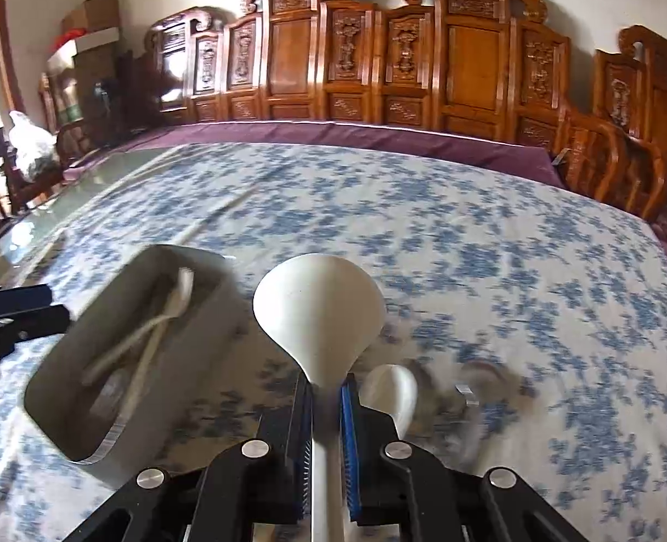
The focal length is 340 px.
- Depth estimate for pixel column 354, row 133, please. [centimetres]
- I'd say 105.1 cm.
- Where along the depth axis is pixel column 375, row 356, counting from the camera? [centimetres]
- 25.8 cm, roughly.
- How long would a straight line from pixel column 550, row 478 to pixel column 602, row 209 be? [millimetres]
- I'd say 500 mm.
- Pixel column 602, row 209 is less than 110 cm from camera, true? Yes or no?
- yes
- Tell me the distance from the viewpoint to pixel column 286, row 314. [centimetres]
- I'd estimate 13.2 cm.
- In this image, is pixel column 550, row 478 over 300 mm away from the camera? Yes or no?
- no
